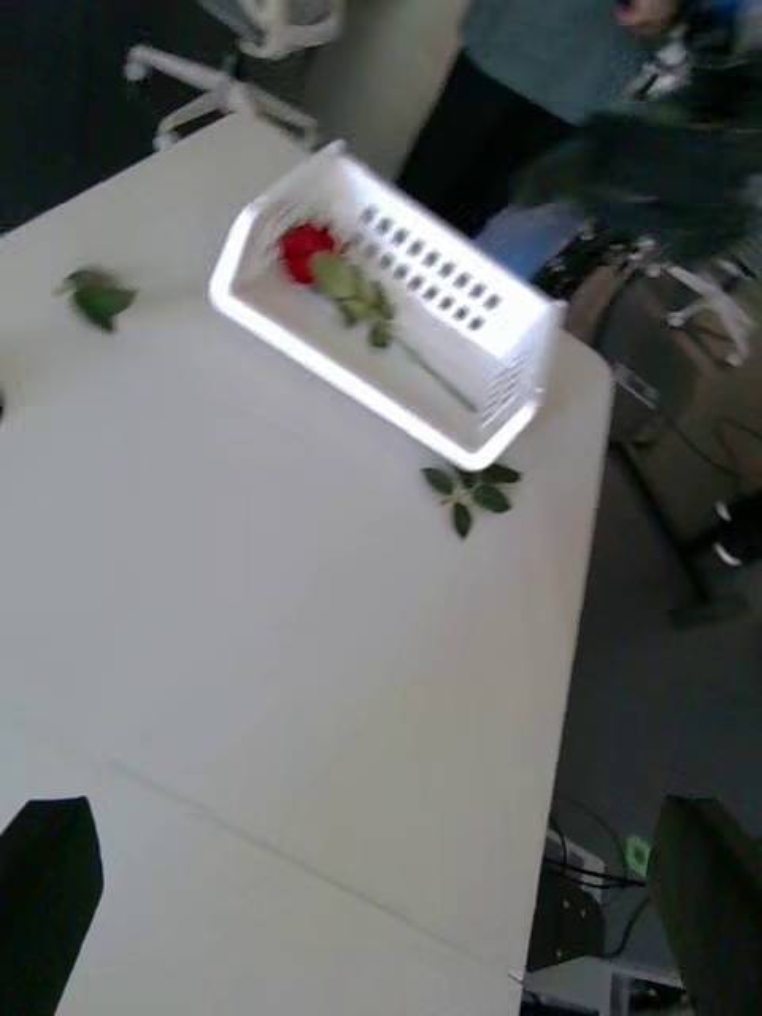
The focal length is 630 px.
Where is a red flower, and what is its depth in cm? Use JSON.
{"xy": [297, 248], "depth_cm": 73.8}
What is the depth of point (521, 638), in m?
0.648
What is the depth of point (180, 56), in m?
2.451
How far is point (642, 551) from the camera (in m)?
2.127
